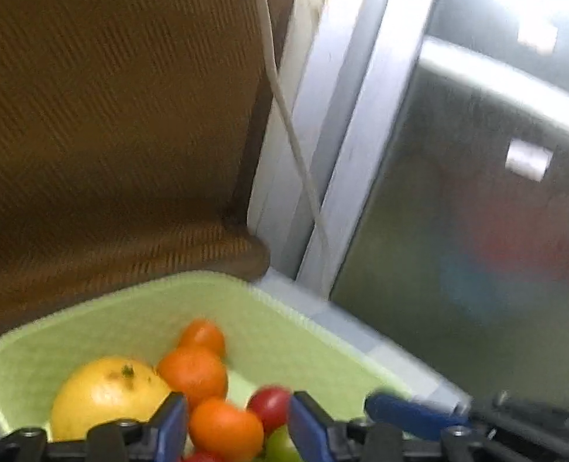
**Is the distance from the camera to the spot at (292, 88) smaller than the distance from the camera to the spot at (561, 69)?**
No.

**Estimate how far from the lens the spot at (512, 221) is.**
Approximately 358 mm.

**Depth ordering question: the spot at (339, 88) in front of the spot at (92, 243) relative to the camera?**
No.

